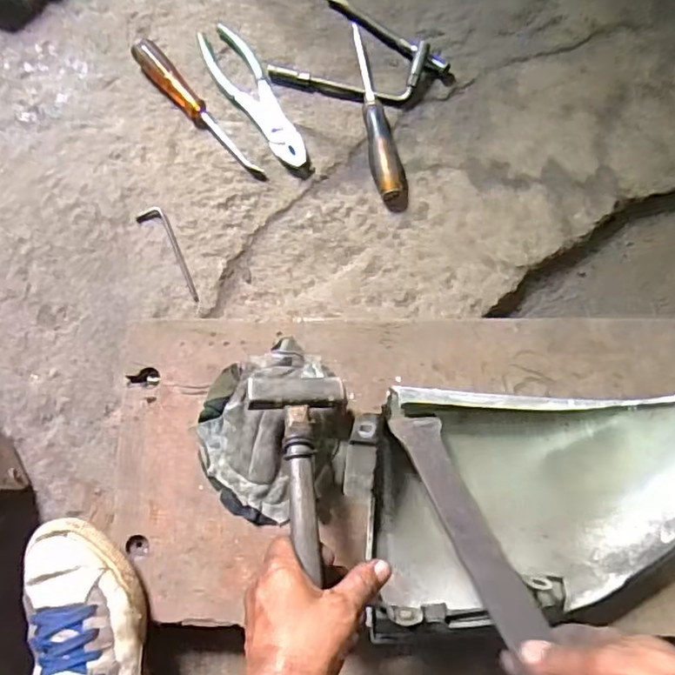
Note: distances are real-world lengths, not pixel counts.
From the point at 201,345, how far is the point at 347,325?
14.2 centimetres

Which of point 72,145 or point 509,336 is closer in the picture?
point 509,336

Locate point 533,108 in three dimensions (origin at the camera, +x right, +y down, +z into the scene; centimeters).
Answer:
(21.9, -25.5, 67.5)

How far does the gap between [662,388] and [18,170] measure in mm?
699

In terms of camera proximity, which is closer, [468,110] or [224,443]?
[224,443]

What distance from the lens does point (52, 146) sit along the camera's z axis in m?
0.673

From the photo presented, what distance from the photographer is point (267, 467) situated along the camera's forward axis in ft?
1.798

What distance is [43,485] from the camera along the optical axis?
1.961 feet

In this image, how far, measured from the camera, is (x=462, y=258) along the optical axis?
2.085ft

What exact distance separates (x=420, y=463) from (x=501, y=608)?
5.33 inches

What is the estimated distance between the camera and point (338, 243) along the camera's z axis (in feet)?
2.121

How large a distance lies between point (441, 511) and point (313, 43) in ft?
1.791

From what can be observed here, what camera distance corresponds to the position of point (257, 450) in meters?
0.550

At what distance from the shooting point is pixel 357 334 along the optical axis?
0.584m

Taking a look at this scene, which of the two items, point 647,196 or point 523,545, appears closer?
point 523,545

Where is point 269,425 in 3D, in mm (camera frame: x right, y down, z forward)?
(-62, 81, 553)

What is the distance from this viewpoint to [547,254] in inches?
25.12

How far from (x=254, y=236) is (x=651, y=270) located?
42.7 cm

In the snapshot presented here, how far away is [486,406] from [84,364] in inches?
15.85

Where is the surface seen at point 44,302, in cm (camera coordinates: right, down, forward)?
(-30.7, -3.7, 63.6)

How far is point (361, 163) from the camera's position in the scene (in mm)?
666
